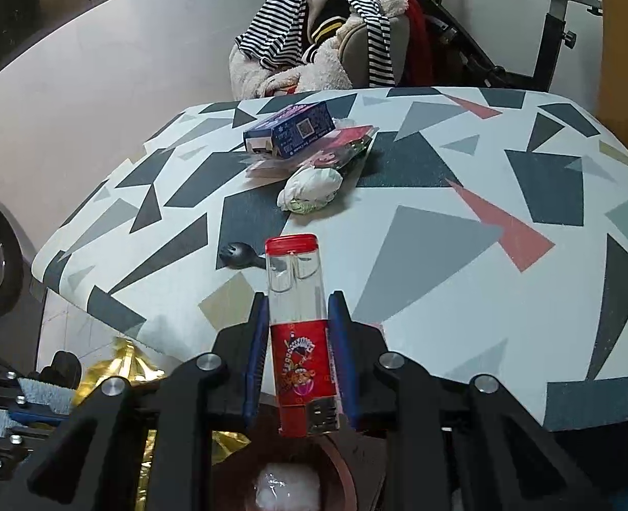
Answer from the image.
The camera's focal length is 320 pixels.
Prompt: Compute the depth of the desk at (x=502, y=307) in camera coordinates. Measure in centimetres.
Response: 20.1 centimetres.

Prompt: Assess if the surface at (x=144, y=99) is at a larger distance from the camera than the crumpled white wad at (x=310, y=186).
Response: Yes.

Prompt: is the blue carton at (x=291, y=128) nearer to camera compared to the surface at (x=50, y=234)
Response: Yes.

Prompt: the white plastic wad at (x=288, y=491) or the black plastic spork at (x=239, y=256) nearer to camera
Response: The black plastic spork.

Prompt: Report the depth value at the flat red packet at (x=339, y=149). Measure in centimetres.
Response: 33.7 centimetres.

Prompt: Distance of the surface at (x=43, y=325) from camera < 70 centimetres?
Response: No.

